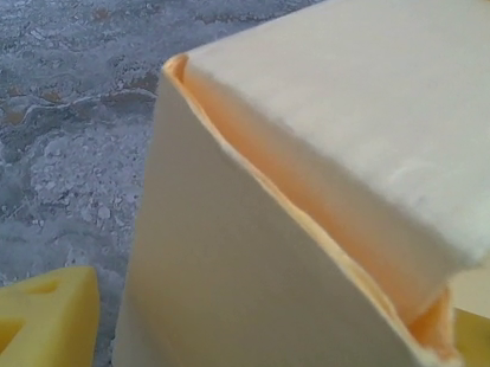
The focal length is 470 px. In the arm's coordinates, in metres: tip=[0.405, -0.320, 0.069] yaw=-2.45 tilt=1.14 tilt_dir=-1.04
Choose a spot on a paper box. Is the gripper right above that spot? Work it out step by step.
Paper box: pixel (360, 104)
Spot straight below the gripper: (194, 291)
Gap right in the picture ≈ 0.003 m
Gap up in the picture ≈ 0.007 m
Picture right, in the arm's axes = (cos(yaw), sin(yaw)) = (cos(-2.45), sin(-2.45)) = (-0.770, -0.638)
Picture up, in the arm's axes = (-sin(yaw), cos(yaw)) = (0.638, -0.770)
Move = gap right × picture right + gap up × picture up = 0.003 × (-0.770, -0.638) + 0.007 × (0.638, -0.770) = (0.002, -0.007) m
Target = tip + move = (0.405, -0.320) + (0.002, -0.007) = (0.407, -0.327) m
Distance to move = √(0.002² + (-0.007)²) = 0.007 m
Lined up (within 0.02 m)? 0.007 < 0.02, so yes
